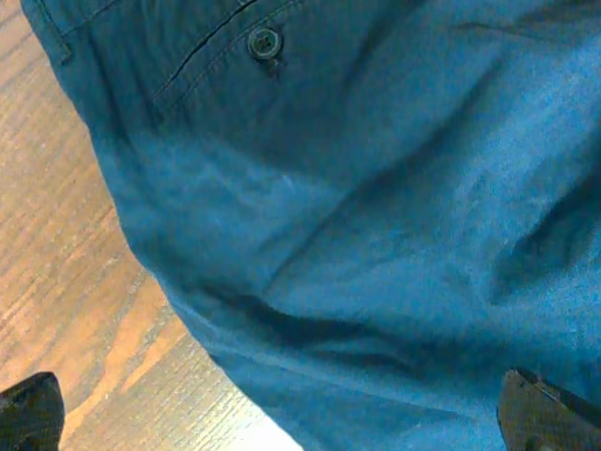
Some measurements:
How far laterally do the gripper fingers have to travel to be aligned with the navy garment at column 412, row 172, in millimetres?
55 mm right
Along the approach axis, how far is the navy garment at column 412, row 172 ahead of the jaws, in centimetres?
10.6 cm
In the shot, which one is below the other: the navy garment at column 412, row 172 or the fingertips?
the fingertips
